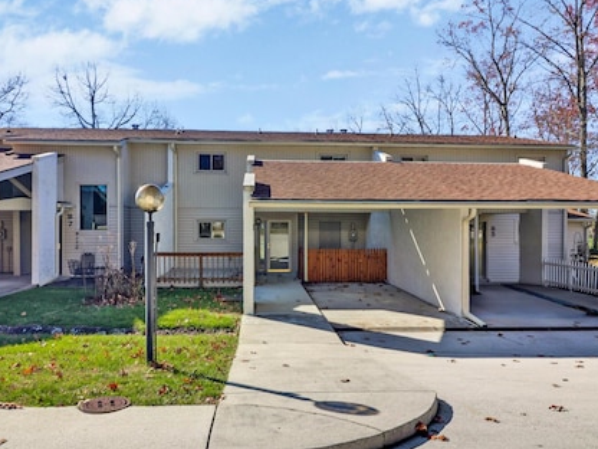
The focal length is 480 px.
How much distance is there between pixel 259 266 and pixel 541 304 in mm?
9854

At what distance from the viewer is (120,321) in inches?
359

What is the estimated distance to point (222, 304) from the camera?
11.4m

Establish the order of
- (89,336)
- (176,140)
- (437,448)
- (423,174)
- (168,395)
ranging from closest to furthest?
(437,448), (168,395), (89,336), (423,174), (176,140)

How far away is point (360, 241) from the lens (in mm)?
18989

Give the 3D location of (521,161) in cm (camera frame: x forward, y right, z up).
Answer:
(1694, 775, 218)

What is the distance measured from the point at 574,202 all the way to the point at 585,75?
19.2m

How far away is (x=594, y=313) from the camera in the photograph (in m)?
11.7

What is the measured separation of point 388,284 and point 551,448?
12.6 m

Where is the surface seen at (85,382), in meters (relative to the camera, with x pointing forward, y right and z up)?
(5.27, -2.41, -1.78)

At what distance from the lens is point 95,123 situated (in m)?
32.7

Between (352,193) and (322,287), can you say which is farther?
(322,287)

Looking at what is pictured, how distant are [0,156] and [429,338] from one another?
45.5ft

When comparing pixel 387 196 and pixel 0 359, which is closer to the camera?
pixel 0 359

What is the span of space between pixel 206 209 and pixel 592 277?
13.1 meters

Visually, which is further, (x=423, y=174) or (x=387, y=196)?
(x=423, y=174)

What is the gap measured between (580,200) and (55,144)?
639 inches

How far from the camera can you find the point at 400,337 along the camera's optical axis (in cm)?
931

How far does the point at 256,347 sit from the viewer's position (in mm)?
7426

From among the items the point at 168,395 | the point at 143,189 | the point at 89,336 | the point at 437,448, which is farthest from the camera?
the point at 89,336

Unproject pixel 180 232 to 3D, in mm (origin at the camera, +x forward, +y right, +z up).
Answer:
(18292, -4617, -313)

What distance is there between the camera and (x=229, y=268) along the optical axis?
1656cm

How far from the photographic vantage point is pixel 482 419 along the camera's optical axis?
4826 millimetres
